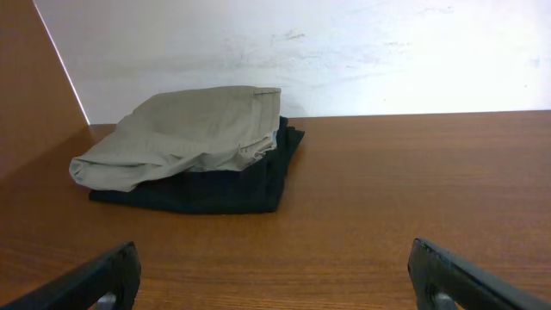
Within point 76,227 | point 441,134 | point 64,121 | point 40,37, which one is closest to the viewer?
point 76,227

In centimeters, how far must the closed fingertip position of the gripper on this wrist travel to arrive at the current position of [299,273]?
20.6

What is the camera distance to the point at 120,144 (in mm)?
399

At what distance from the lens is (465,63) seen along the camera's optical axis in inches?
21.13

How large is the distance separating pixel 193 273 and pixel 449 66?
0.577 meters

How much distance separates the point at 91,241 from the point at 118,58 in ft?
1.392

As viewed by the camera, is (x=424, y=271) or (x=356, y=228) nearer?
(x=424, y=271)

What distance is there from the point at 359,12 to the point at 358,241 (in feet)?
1.364

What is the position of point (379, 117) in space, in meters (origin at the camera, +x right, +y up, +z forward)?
(0.219, 0.082, 0.596)

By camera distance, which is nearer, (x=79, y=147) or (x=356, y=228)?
(x=356, y=228)

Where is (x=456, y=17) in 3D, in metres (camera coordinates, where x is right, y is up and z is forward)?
(0.325, 0.249, 0.499)

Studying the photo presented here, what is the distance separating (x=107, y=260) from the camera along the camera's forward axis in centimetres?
7.8

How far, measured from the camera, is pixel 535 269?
0.265 m

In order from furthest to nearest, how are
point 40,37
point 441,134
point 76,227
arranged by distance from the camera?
point 40,37 → point 441,134 → point 76,227

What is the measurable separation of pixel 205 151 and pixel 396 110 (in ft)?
1.394

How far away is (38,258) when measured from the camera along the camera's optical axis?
325mm

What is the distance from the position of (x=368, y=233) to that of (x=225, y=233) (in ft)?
0.551

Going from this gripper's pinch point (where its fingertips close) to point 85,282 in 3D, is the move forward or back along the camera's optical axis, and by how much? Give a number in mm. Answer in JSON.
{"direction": "back", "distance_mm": 26}

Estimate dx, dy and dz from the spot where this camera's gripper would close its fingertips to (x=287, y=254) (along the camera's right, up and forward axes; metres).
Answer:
(0.013, -0.074, 0.209)

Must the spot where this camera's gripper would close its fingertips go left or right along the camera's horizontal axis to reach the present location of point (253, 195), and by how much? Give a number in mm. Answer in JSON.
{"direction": "left", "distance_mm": 28}

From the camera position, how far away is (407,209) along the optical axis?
0.349m

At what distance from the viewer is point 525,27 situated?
496 mm

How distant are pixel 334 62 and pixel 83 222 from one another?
19.86 inches

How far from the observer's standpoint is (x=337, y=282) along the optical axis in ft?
0.886

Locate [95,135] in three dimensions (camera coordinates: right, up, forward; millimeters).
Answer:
(-413, 46, 634)

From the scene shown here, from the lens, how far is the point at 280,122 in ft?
1.653

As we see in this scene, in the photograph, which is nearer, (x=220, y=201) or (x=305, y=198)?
(x=220, y=201)
